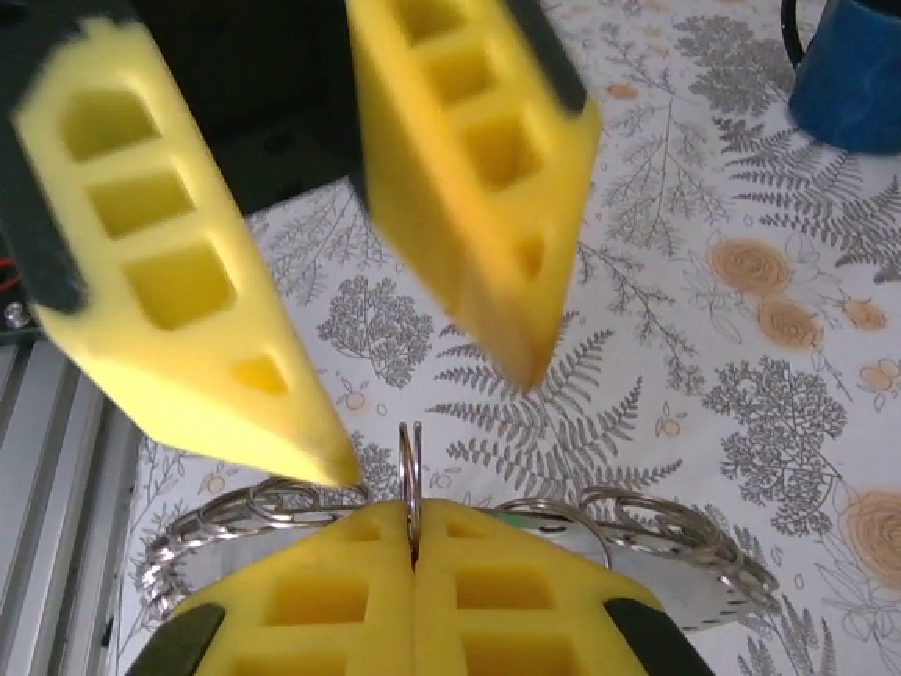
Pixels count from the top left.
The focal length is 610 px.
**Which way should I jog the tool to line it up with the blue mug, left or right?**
Pretty sure it's right.

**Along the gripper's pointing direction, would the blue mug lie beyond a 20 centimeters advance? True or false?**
true

